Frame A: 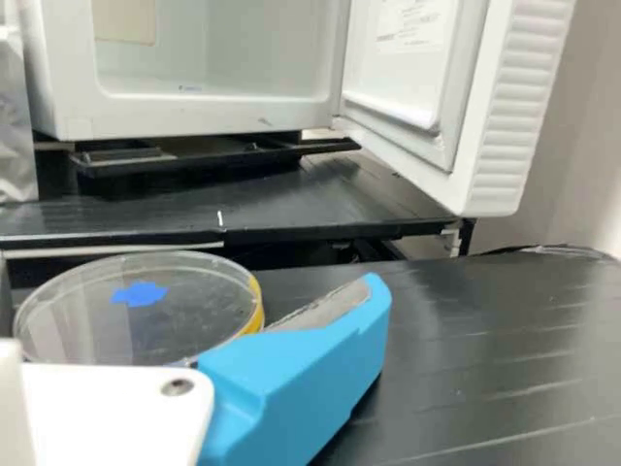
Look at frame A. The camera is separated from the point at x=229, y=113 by 0.428 m.
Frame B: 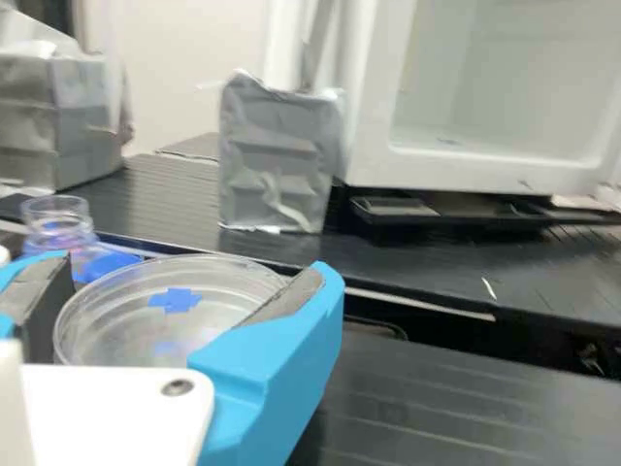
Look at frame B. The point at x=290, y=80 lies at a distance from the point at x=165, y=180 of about 0.218 m.
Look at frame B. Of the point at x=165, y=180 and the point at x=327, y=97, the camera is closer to the point at x=327, y=97.
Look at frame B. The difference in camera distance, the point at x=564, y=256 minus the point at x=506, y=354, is 0.084 m.
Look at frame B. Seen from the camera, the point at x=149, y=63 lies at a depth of 1.115 m.
